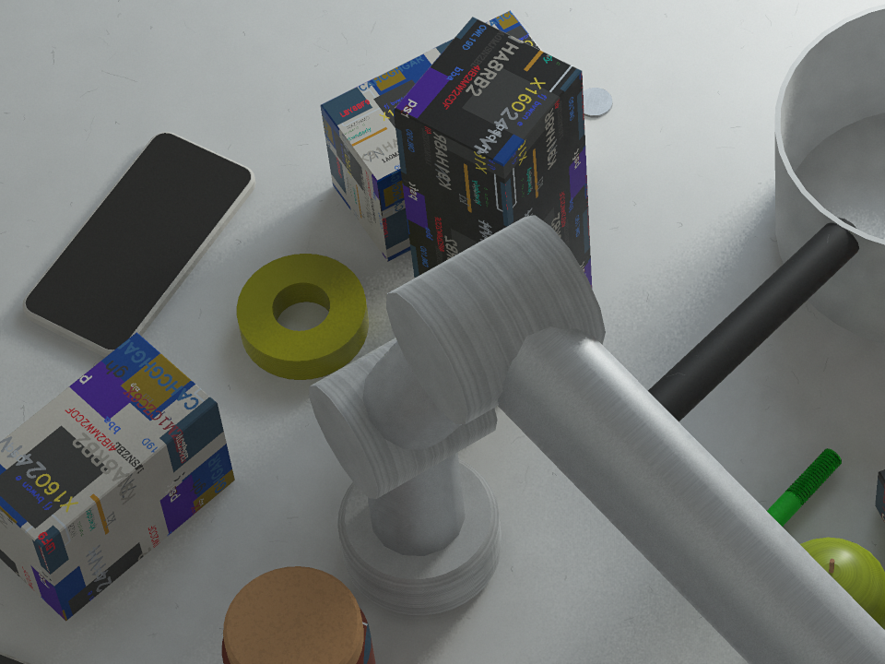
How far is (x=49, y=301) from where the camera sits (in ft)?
5.864

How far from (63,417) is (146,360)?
53 millimetres

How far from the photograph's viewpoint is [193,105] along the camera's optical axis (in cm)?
186.8

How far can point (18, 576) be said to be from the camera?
5.576ft

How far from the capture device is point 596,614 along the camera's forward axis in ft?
5.461

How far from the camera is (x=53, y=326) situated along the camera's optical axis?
1779mm

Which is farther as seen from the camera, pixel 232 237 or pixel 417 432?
pixel 232 237

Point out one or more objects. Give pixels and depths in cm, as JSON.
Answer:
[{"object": "box", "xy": [492, 147], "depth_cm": 158.8}]

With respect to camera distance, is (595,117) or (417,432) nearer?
(417,432)

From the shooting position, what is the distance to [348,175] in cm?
178.3

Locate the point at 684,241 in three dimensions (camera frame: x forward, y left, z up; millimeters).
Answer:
(1792, -135, 51)

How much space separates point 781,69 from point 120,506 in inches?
18.88

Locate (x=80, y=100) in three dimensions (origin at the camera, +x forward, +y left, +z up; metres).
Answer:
(1.875, 0.211, 0.135)

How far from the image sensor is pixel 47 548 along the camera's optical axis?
1.623 m

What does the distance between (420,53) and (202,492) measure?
1.062ft

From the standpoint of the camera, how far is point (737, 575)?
4.278 feet

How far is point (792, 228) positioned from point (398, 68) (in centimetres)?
23.5
